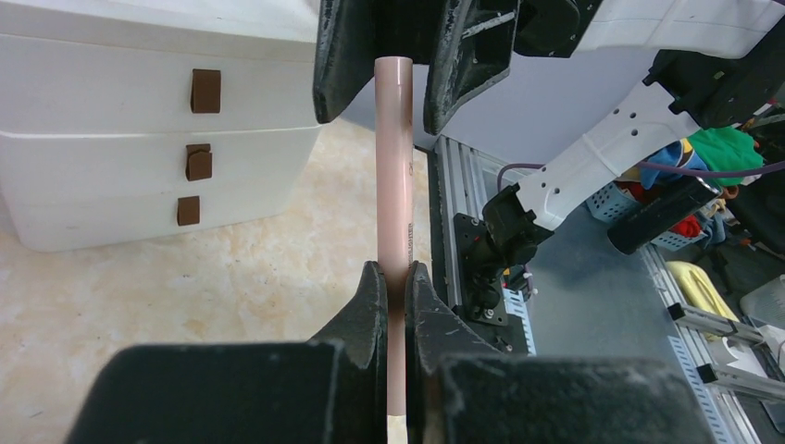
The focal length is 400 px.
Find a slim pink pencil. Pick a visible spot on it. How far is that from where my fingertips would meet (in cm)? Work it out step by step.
Where the fingertips would meet: at (398, 273), depth ≈ 14.9 cm
Slim pink pencil: at (393, 67), depth ≈ 12.4 cm
Ahead = object depth − fingertip depth = 12.4 − 14.9 = -2.5 cm
Right of the fingertips ≈ -0.2 cm
Down from the fingertips ≈ -6.8 cm
Distance = √(ahead² + right² + down²) = √((-2.5)² + (-0.2)² + (-6.8)²) = 7.2 cm
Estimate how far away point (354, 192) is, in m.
0.61
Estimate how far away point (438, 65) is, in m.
0.12
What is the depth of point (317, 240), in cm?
52.8
